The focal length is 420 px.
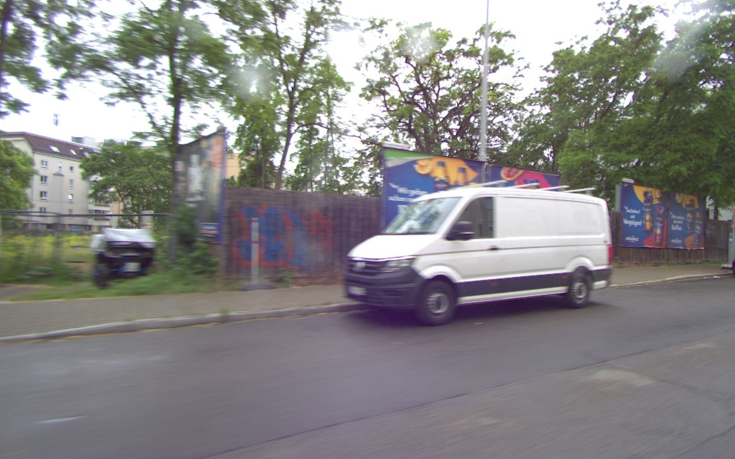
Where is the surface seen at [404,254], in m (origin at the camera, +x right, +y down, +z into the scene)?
(0.58, 0.37, 6.52)

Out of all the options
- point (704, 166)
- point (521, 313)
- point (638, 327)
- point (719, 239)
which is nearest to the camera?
point (638, 327)

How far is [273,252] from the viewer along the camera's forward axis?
402 inches

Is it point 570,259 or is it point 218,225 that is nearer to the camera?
point 570,259

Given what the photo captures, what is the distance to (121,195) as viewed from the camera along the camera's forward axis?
73.5 metres

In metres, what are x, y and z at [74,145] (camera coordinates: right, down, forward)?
(-56.34, -15.46, 81.22)

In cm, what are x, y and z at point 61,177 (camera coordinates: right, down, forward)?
(-5566, -909, 7692)

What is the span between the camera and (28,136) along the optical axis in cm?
7263

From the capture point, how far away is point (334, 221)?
10936 mm

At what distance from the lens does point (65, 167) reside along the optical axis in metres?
77.6

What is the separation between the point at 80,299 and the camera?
7.89 m

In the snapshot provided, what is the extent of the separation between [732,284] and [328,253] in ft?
37.5

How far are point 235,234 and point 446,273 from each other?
5.34 metres

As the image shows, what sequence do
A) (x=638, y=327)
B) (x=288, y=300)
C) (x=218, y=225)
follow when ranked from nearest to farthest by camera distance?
(x=638, y=327)
(x=288, y=300)
(x=218, y=225)

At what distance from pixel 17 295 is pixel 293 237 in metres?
5.73

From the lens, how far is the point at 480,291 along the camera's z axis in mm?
7168

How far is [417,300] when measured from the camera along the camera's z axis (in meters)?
6.55

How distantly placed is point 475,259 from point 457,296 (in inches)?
28.5

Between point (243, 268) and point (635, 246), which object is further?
point (635, 246)

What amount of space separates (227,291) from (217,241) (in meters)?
1.19

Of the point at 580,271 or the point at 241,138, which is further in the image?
the point at 241,138

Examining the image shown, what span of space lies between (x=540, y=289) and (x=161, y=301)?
284 inches

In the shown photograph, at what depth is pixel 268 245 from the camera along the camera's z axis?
10094mm
